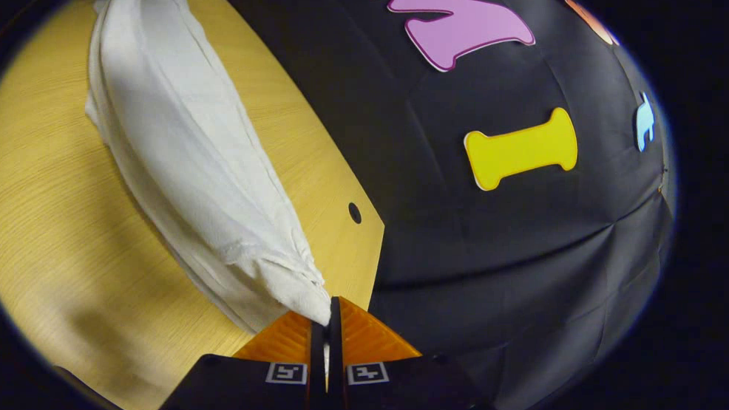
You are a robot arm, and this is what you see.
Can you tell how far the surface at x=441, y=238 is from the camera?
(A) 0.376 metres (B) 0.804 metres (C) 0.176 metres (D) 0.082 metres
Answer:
B
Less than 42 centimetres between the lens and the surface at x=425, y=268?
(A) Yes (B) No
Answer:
B
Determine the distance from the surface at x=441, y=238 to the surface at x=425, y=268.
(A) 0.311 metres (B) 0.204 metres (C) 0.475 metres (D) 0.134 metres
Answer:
D
